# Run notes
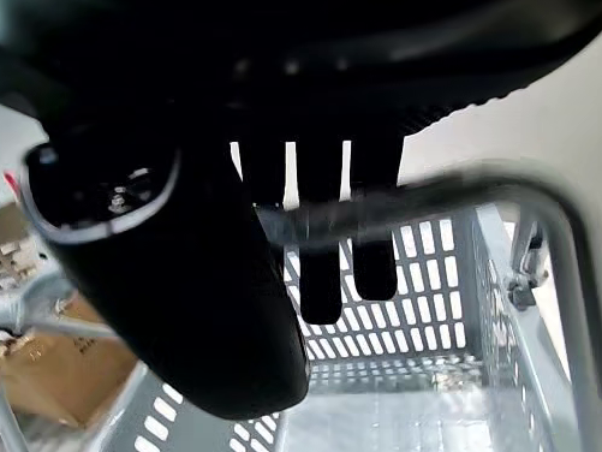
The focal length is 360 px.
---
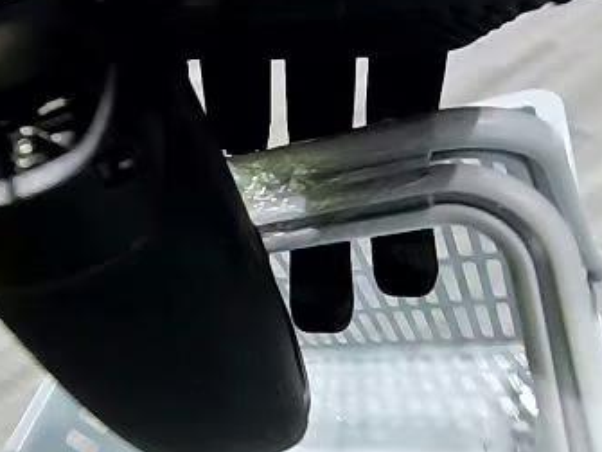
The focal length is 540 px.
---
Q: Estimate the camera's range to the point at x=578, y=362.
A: 0.093 meters
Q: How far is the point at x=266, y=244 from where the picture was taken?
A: 0.093 meters
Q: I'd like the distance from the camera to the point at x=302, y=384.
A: 0.087 meters
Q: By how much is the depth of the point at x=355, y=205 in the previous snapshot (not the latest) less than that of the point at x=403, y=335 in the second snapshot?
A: 0.277 meters
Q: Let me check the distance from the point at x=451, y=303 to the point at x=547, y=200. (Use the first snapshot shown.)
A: 0.254 meters
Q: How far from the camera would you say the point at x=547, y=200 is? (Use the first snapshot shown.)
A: 0.104 meters
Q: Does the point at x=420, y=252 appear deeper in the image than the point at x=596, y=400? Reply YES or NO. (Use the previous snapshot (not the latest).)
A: YES
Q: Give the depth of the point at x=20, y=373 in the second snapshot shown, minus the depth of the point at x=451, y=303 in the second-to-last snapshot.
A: 0.609 meters
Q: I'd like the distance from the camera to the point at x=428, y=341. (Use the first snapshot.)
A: 0.364 meters
